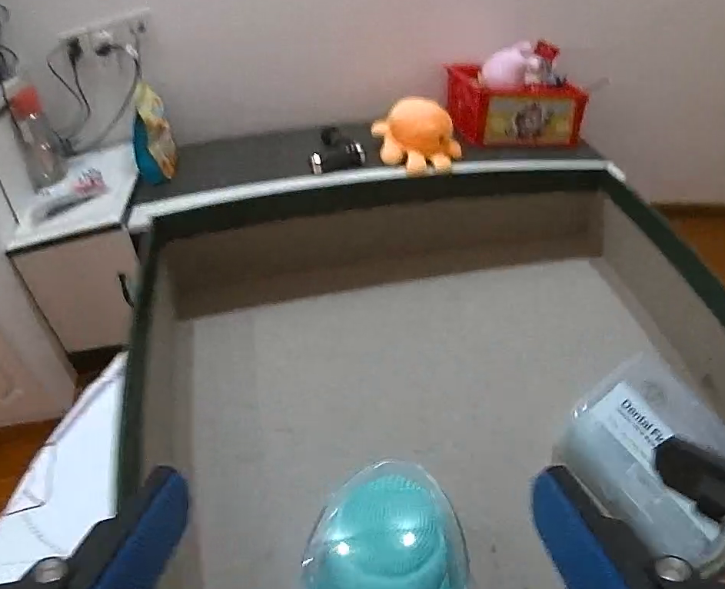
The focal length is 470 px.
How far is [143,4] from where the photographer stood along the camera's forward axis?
0.88 meters

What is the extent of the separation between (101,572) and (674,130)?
192.0 centimetres

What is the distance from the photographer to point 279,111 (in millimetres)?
1158

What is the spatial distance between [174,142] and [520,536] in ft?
4.04

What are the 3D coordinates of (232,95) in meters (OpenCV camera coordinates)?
(-0.323, -0.509, 1.099)

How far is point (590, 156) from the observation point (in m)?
1.11

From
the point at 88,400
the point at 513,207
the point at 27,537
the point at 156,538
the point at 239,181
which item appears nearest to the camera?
the point at 156,538

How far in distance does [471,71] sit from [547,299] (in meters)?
1.09

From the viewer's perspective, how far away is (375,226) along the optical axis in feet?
0.85

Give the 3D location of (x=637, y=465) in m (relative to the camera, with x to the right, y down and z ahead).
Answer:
(0.103, 0.061, 0.147)

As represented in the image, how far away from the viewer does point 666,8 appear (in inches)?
42.64

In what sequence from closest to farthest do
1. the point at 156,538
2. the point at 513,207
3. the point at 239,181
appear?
the point at 156,538 → the point at 513,207 → the point at 239,181

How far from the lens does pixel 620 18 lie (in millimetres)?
1104

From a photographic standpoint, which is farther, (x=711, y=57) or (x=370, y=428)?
(x=711, y=57)

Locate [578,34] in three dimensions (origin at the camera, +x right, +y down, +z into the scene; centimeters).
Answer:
(62.6, -77.5, 113.7)

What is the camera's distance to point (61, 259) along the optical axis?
0.86m

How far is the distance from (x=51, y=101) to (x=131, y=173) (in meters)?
0.35

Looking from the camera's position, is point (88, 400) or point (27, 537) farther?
point (88, 400)

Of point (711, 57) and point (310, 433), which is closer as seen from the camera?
point (310, 433)

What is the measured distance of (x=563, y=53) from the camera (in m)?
1.17

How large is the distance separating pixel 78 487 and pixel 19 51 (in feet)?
3.99

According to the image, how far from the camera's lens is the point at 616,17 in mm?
1103

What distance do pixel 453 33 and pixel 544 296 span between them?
1.09 meters
